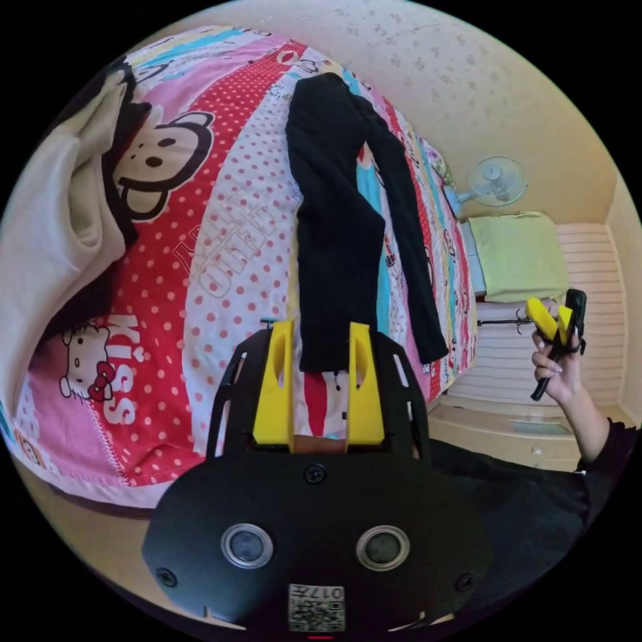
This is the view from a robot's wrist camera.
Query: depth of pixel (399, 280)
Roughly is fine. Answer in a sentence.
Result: Seen from the camera, pixel (399, 280) lies at a depth of 18 inches.
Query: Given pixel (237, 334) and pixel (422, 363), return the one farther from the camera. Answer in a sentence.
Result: Looking at pixel (237, 334) and pixel (422, 363), the one further back is pixel (422, 363).
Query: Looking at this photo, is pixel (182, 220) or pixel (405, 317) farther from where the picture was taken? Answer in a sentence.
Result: Of the pair pixel (182, 220) and pixel (405, 317), the one farther out is pixel (405, 317).
